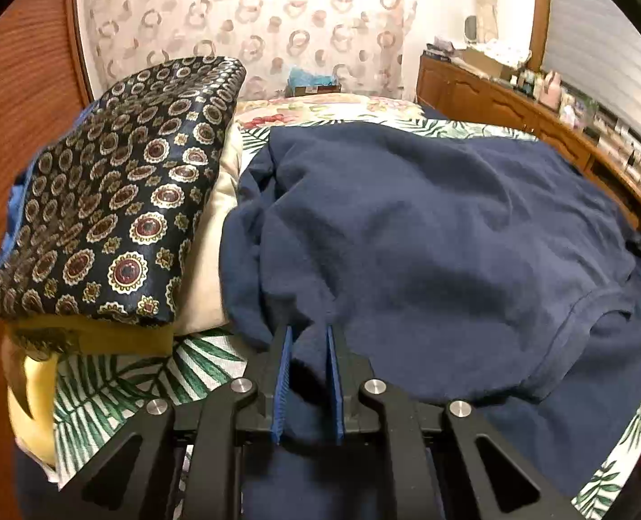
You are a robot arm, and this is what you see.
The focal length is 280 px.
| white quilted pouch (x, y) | no white quilted pouch in view |
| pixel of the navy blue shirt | 431,242 |
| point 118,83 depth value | 18.9 cm |
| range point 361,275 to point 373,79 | 205.7 cm |
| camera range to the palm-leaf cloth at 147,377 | 11.0 cm |
